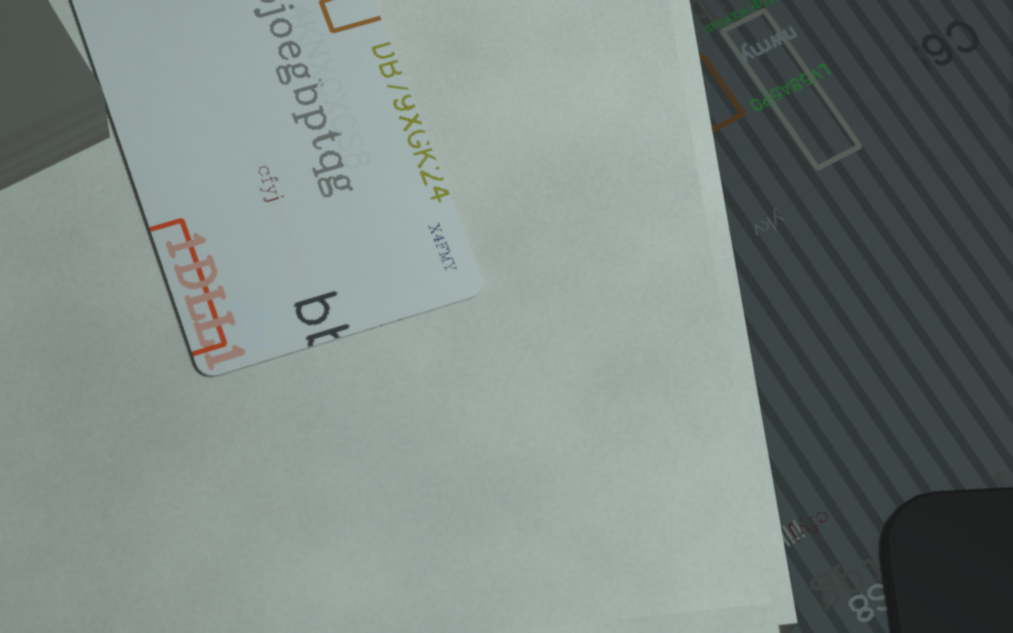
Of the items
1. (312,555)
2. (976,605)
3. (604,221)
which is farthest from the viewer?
(976,605)

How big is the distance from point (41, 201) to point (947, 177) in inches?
27.20

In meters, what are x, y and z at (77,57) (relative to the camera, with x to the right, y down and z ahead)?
(-0.076, -0.046, 0.438)

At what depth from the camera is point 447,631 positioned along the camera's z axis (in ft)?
1.383

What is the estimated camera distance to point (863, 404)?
40.68 inches

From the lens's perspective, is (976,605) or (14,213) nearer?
(14,213)

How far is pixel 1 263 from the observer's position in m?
0.441

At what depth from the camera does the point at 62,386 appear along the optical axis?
0.433m

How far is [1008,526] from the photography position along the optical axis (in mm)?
1007

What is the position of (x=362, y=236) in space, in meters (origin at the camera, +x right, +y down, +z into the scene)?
(-0.026, -0.015, 0.448)

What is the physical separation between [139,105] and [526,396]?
9.0 cm

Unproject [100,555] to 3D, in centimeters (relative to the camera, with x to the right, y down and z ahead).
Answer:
(-7.0, 4.1, 42.2)

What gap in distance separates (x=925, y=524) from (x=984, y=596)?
0.037 meters

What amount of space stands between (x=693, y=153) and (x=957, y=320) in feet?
2.009

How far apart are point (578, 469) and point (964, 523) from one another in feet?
1.967

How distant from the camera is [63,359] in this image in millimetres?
435

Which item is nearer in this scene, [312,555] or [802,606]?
[312,555]

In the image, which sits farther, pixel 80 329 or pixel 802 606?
pixel 802 606

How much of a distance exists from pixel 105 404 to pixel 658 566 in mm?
101

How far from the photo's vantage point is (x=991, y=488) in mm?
1014

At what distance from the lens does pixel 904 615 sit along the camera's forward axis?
0.988m

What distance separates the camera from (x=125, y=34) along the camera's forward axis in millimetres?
460

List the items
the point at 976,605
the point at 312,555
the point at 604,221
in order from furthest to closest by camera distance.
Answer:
1. the point at 976,605
2. the point at 604,221
3. the point at 312,555
